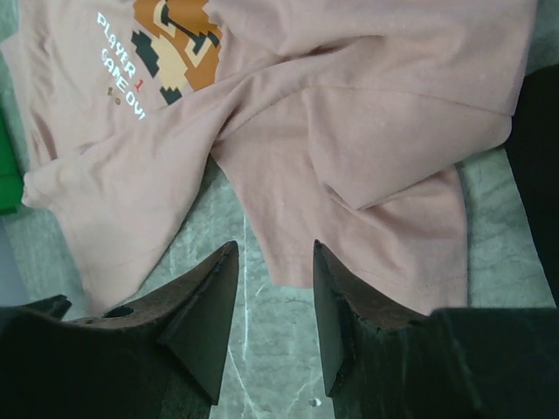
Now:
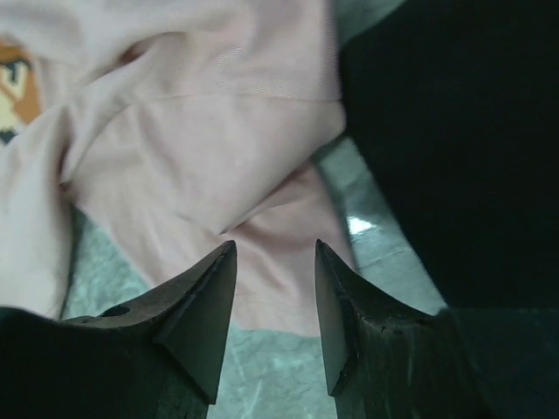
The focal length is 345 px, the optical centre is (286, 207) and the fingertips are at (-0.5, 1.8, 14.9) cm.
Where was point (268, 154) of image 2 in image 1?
[435, 148]
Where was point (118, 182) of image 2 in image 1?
[263, 149]
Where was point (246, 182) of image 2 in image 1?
[405, 168]
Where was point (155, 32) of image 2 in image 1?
[363, 34]
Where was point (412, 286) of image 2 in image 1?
[520, 296]
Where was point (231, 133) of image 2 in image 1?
[404, 125]
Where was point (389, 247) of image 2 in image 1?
[507, 255]
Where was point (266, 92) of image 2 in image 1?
[452, 97]
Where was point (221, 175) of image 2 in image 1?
[381, 159]
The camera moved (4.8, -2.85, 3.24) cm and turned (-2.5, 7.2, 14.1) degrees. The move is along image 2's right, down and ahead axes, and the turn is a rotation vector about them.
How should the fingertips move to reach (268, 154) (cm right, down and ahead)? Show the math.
Match in image 1: (435, 148)
Lens distortion: small
Corrected for the turn = (435, 148) rotated by (2.5, -7.2, -14.1) degrees = (368, 107)
Disparity in x = 368 - 268 = 100 px
Pixels from centre = 368 - 286 = 82 px
Depth = (focal length * move right - pixels from centre * move ahead) / disparity = (345 * 4.8 - 82 * 3.24) / 100 = (1656 - 265.68) / 100 = 1390.32 / 100 = 13.9 cm
Right of the camera = (x - centre x) * depth / focal length = (268 - 286) * 13.9 / 345 = -0.7 cm
Down from the camera = (y - centre y) * depth / focal length = (154 - 207) * 13.9 / 345 = -2.1 cm
From the fingertips = (right, down, depth) - fingertips = (-0.7, -2.1, 13.9) - (-0.5, 1.8, 14.9) = (-0.2, -3.9, -1.0) cm
Between the fingers? no
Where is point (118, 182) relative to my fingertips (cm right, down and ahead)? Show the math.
Match in image 1: (263, 149)
Lens distortion: small
Corrected for the turn = (263, 149) rotated by (2.5, -7.2, -14.1) degrees = (203, 145)
Disparity in x = 203 - 118 = 85 px
Pixels from centre = 203 - 286 = -83 px
Depth = (focal length * move right - pixels from centre * move ahead) / disparity = (345 * 4.8 - (-83) * 3.24) / 85 = (1656 - (-268.92)) / 85 = 1924.92 / 85 = 22.6 cm
Right of the camera ≈ -11.2 cm
Down from the camera ≈ -1.7 cm
From the fingertips = (right, down, depth) - fingertips = (-11.2, -1.7, 22.6) - (-0.5, 1.8, 14.9) = (-10.7, -3.5, 7.7) cm
Between the fingers? no
